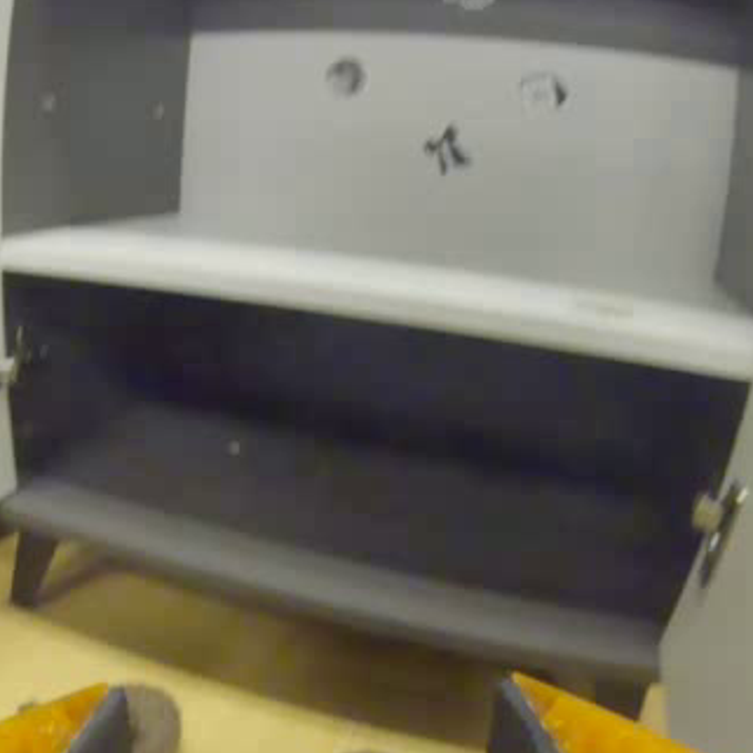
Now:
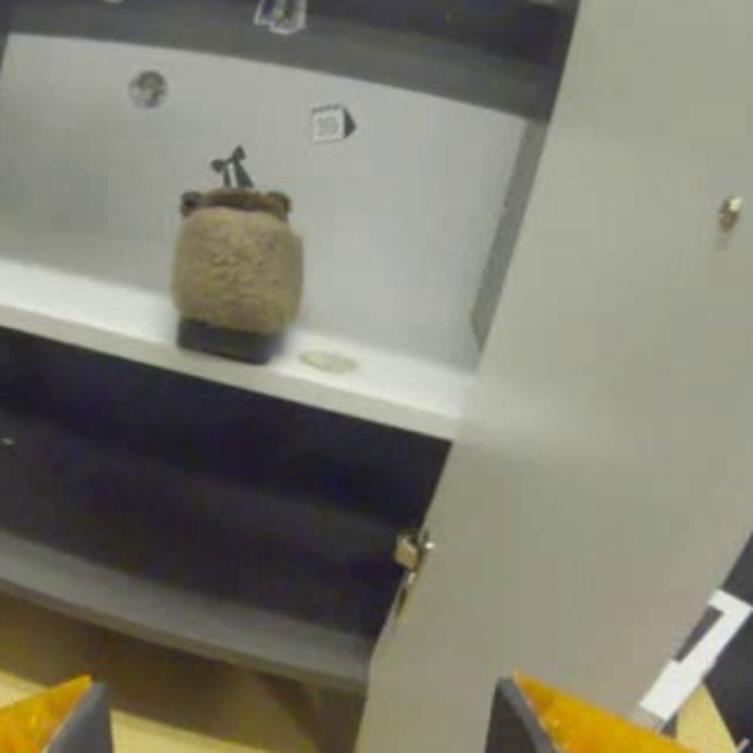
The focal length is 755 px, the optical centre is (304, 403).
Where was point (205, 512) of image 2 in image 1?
[461, 506]
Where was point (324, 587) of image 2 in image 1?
[602, 572]
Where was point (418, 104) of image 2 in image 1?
[627, 65]
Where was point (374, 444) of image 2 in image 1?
[629, 426]
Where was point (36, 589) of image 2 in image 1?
[289, 590]
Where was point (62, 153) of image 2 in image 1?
[265, 150]
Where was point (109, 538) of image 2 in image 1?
[363, 535]
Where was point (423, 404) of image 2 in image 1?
[710, 343]
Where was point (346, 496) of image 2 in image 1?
[623, 476]
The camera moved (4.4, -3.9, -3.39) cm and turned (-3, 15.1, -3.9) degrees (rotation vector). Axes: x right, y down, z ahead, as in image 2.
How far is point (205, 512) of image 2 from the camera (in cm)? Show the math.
In image 1: (461, 506)
Lens distortion: too large to triangulate
Depth by eye ≈ 59.4 cm
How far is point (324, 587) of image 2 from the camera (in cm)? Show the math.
In image 1: (602, 572)
Lens distortion: too large to triangulate
Depth by eye ≈ 52.9 cm
